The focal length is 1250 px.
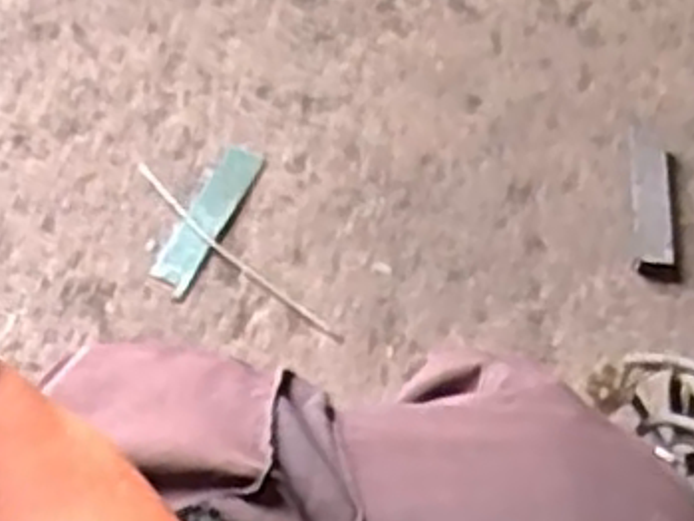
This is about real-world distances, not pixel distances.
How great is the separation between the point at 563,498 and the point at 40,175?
0.687 metres

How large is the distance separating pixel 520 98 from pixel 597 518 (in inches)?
27.09

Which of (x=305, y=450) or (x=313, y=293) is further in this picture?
(x=313, y=293)

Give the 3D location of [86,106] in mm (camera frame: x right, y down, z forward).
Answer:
(-210, -124, 1008)

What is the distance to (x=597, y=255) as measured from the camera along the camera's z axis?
0.949 m

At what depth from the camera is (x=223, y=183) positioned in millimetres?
967

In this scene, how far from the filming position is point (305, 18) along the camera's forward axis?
1.056 meters

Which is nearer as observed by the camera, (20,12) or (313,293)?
(313,293)

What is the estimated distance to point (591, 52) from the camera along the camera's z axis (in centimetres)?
105.0

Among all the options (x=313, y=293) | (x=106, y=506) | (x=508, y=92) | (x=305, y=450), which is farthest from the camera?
(x=508, y=92)

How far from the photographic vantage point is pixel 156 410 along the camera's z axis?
16.71 inches

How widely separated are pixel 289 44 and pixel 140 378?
64.1 centimetres

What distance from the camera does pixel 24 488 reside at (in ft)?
1.141

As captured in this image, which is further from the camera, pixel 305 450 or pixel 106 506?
pixel 305 450

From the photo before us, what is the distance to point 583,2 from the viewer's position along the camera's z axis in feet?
3.574

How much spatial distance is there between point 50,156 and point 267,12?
0.222 meters

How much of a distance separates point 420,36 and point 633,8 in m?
0.189

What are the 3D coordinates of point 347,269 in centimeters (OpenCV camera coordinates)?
(0.0, 0.7, 94.4)

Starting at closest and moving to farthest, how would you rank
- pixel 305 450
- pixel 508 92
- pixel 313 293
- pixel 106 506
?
pixel 106 506, pixel 305 450, pixel 313 293, pixel 508 92

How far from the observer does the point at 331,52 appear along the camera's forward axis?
1038mm

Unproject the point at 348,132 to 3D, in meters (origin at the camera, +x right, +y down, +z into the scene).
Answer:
(0.001, -0.102, 0.998)

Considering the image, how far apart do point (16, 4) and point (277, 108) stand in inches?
9.61

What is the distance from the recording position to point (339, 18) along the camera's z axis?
1057 millimetres
